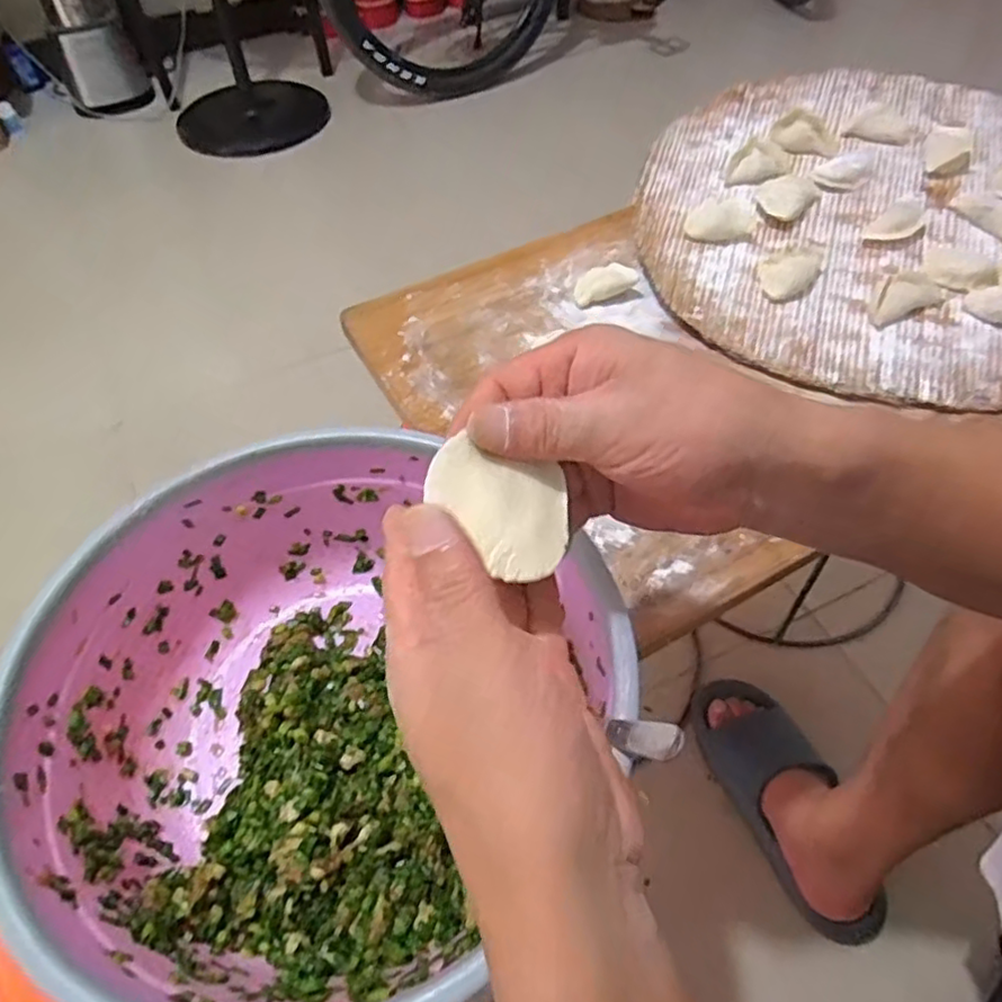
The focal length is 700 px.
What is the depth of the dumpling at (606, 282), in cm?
60.6
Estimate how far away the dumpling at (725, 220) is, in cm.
61.1
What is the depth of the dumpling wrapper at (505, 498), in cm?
26.9
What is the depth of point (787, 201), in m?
0.606
